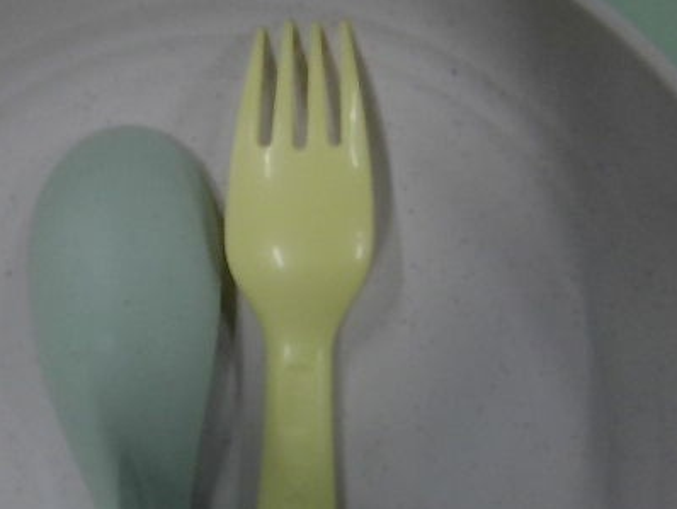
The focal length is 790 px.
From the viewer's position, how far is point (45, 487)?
14.4 centimetres

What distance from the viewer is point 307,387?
0.134 m

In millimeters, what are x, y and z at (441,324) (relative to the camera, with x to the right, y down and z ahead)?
(19, 13, 147)

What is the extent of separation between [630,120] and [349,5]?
0.050m

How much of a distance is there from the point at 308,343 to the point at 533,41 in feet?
0.202

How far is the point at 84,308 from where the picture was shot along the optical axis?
12.8 centimetres

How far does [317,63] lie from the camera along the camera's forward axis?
138 mm

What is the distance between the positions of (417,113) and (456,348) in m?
0.043

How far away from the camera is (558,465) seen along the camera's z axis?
0.148 m

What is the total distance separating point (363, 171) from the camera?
13.5 centimetres

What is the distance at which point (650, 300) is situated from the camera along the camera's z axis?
0.142m

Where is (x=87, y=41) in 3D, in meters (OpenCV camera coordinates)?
(-0.044, -0.037, 0.136)

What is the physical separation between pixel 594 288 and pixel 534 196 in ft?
0.064

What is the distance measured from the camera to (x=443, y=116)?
0.145 m

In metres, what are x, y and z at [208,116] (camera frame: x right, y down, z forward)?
(-0.023, -0.025, 0.142)

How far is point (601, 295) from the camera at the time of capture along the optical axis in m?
0.145

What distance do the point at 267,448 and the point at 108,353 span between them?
0.105ft

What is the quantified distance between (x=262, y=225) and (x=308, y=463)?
41 millimetres
